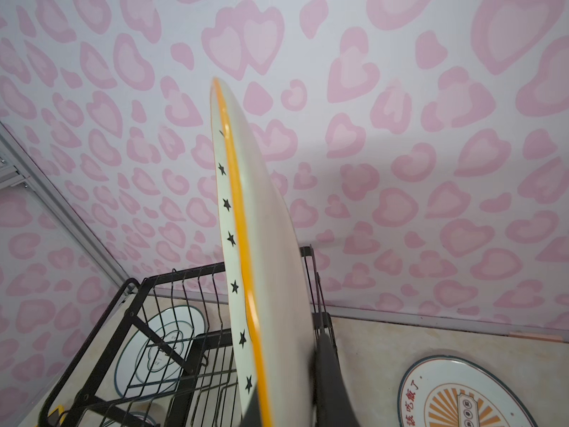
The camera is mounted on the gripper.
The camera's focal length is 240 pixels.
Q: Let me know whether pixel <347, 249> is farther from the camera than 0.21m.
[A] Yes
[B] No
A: A
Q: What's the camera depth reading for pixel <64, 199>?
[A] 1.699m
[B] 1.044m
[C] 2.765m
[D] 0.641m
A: D
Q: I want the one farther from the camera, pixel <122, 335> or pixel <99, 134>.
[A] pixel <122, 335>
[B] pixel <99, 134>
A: B
